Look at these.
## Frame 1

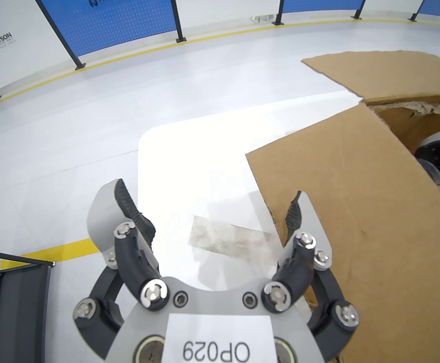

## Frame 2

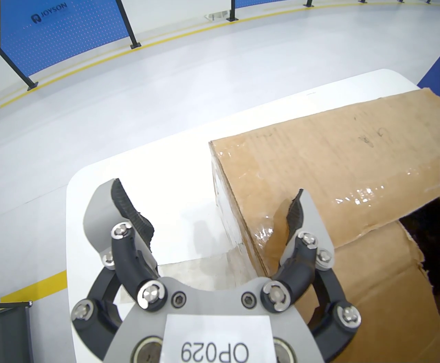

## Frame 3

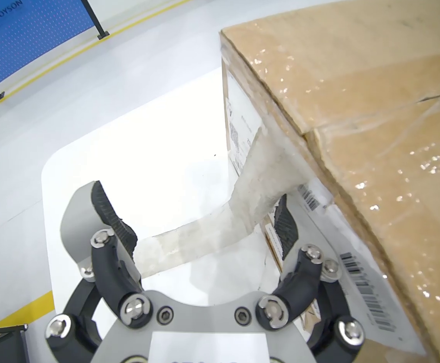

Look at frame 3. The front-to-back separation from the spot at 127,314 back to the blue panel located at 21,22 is 1.4 m.
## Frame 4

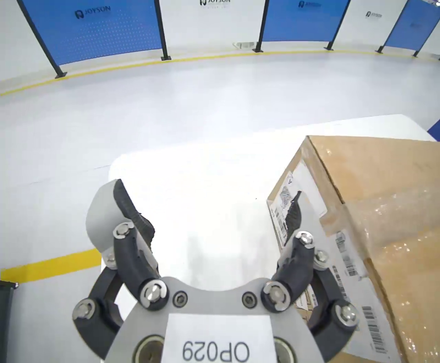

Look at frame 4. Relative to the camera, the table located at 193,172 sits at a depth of 0.4 m.
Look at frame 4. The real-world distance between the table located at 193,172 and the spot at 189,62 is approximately 2.5 m.
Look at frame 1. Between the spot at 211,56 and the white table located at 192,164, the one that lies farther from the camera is the spot at 211,56.
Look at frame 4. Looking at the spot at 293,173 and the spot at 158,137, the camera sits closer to the spot at 293,173.
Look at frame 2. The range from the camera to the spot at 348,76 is 1.5 m.
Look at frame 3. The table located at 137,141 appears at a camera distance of 0.3 m.
